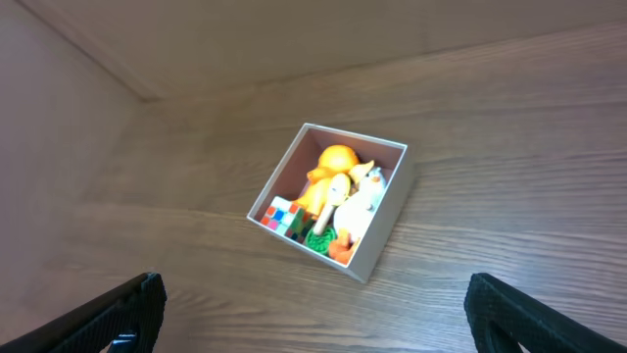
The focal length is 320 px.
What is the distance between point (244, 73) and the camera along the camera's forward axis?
2.716 feet

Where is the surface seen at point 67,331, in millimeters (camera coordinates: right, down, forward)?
(-47, 30, 61)

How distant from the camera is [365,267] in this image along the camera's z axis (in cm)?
44.3

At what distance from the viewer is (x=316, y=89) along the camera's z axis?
73.7cm

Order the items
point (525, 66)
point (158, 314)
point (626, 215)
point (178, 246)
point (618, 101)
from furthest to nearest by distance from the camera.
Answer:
point (178, 246)
point (525, 66)
point (618, 101)
point (626, 215)
point (158, 314)

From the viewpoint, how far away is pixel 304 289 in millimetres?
502

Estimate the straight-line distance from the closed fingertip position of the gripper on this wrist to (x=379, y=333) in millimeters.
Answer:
388

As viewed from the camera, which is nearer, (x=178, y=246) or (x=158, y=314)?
(x=158, y=314)

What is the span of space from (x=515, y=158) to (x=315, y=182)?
30.4cm

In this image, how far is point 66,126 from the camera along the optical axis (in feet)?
2.93

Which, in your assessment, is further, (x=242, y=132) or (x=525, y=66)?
(x=242, y=132)

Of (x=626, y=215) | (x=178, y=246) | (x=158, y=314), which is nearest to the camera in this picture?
(x=158, y=314)

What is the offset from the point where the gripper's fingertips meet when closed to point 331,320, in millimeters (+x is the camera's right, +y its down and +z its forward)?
(31, 176, 366)

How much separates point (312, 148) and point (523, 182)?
0.33m

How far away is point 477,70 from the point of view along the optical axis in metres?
0.58

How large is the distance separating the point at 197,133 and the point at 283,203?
440 mm

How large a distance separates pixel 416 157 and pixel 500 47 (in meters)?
0.27

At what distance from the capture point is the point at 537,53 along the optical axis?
21.47 inches

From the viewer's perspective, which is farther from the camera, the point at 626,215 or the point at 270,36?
the point at 270,36

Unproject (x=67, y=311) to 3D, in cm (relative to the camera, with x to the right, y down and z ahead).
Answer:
(-54.4, 30.4, 70.3)

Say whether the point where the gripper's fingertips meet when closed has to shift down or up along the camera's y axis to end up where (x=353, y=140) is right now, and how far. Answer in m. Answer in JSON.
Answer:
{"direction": "up", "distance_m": 0.091}

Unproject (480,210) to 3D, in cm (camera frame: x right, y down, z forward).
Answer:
(24.3, 5.0, 45.3)

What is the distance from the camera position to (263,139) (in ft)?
2.38

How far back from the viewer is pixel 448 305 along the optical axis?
41.0 cm

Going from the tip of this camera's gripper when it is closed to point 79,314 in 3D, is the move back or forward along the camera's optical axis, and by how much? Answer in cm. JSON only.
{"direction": "back", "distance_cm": 2.8}

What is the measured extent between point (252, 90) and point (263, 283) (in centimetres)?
51.5

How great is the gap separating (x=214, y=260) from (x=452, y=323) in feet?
1.38
